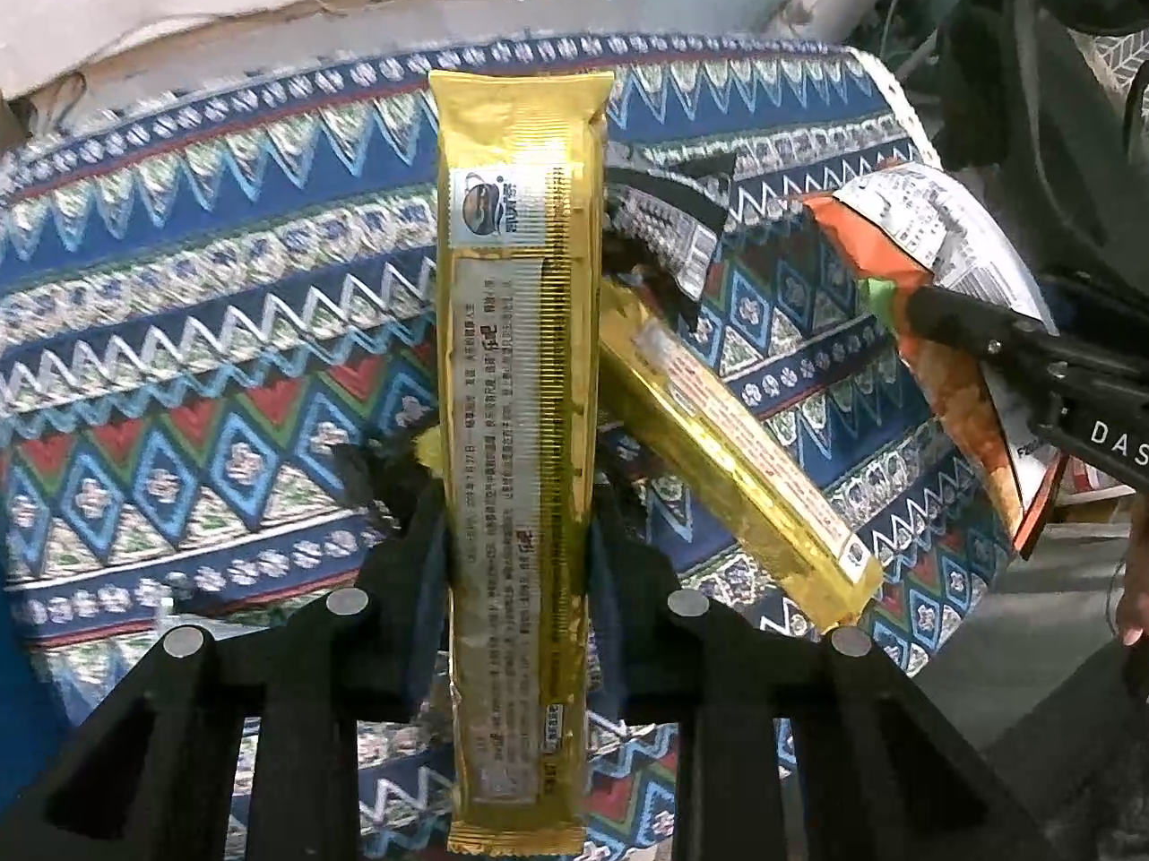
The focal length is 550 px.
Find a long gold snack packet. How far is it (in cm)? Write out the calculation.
Position in the image: (516, 379)
Edges: (442, 463), (594, 466)
Span in the image = sqrt((594 - 442)^2 + (466 - 463)^2) = 152 px
True span: about 2.9 cm
Distance = focal length * true span / span in the image = 550 * 2.9 / 152 = 10.5 cm
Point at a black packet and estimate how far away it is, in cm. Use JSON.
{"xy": [669, 226], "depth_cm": 21.5}
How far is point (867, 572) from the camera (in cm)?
20.4
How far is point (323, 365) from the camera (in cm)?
22.0
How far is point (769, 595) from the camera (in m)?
0.224
